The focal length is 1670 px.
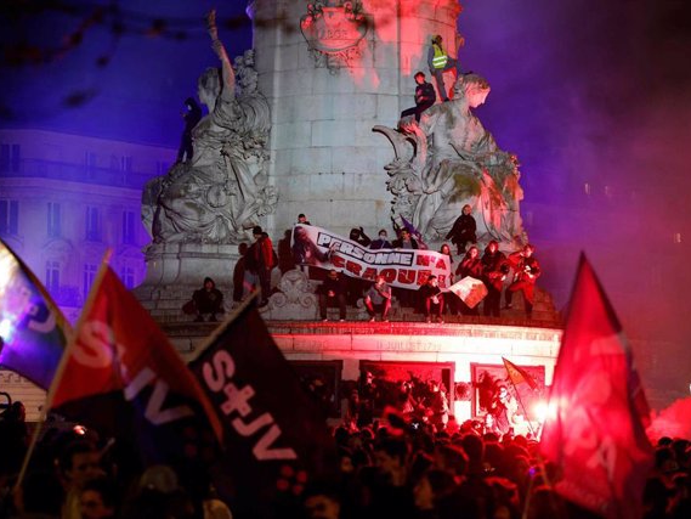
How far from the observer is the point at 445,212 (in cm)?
4033

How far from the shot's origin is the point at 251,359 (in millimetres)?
14974

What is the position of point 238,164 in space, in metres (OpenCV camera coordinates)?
(-2.66, -2.35, 41.48)

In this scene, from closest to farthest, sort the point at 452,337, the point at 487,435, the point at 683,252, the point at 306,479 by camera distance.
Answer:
the point at 306,479
the point at 487,435
the point at 452,337
the point at 683,252

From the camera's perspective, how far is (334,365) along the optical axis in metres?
36.7

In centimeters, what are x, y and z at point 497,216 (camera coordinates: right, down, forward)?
(370, -104, 4067)

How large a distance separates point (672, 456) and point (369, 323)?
55.4 feet

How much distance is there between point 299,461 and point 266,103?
92.1 ft

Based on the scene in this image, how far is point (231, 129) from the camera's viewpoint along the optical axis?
41610 mm

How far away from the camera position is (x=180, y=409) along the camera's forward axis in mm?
14485

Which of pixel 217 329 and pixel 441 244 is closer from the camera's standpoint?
pixel 217 329

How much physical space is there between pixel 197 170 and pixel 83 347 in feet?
88.3

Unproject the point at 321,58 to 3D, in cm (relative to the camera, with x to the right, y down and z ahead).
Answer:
(-61, -503, 4191)

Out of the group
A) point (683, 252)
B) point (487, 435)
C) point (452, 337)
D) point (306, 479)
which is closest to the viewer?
point (306, 479)

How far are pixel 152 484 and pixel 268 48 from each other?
30002mm

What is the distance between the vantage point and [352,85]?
41.8m

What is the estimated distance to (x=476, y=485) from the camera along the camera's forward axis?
1492 centimetres

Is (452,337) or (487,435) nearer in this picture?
(487,435)

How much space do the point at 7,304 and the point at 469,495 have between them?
4895 mm

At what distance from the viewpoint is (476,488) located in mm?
14814

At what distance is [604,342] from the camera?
1466cm

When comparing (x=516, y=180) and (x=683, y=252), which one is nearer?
(x=516, y=180)

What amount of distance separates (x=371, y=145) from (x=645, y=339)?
1976cm
